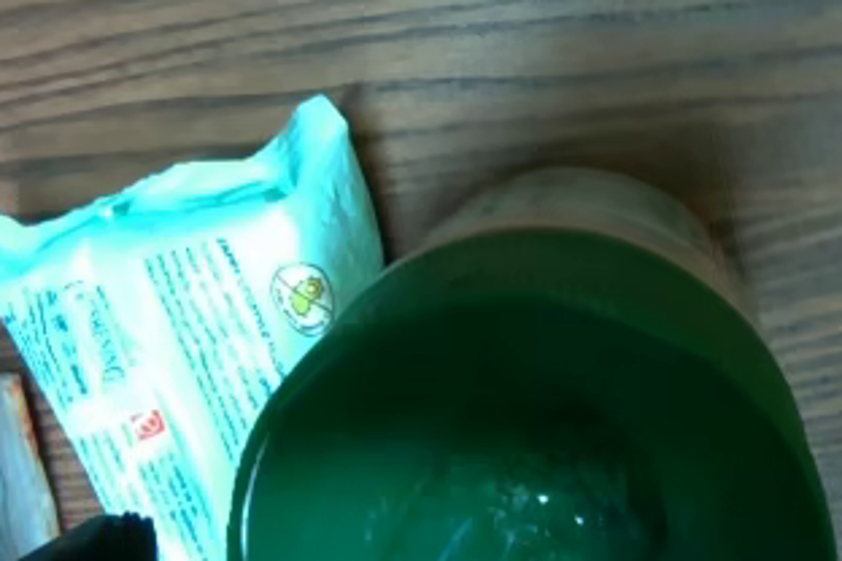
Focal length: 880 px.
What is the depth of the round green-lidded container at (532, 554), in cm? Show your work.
Actual span ≈ 5.8 cm
Edges: (246, 451), (808, 451)
Span in pixels = 808 - 246 = 562 px
Distance = focal length × actual span / span in pixels = 880 × 5.8 / 562 = 9.1 cm
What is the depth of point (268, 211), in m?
0.149
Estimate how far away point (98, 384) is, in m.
0.163
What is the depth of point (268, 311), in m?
0.155
